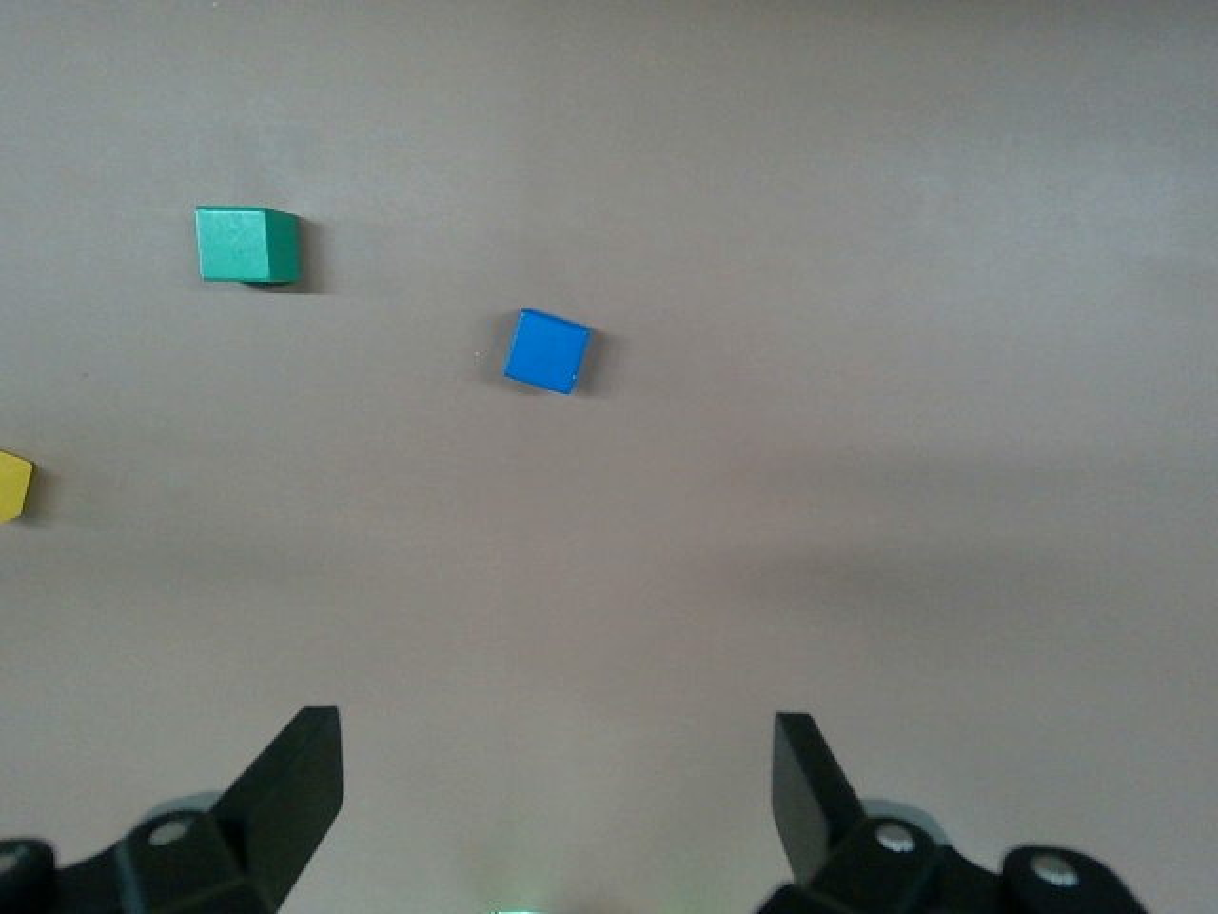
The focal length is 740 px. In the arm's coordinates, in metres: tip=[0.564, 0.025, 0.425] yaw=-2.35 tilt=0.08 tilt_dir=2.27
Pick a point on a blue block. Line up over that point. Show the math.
Blue block: at (550, 353)
Going straight down, the gripper lands at: (598, 428)
Error right in the picture ≈ -0.033 m
Error up in the picture ≈ 0.062 m
Picture right, in the arm's axes = (cos(yaw), sin(yaw)) = (cos(-2.35), sin(-2.35)) = (-0.703, -0.711)
Picture up, in the arm's axes = (-sin(yaw), cos(yaw)) = (0.711, -0.703)
Move = error right * picture right + error up * picture up = -0.033 * (-0.703, -0.711) + 0.062 * (0.711, -0.703) = (0.067, -0.020) m
New position = tip + move = (0.564, 0.025) + (0.067, -0.020) = (0.631, 0.005) m
Distance to move = sqrt(0.067^2 + (-0.020)^2) = 0.070 m
Lined up to begin with (within 0.02 m)? 0.070 >= 0.02, so no
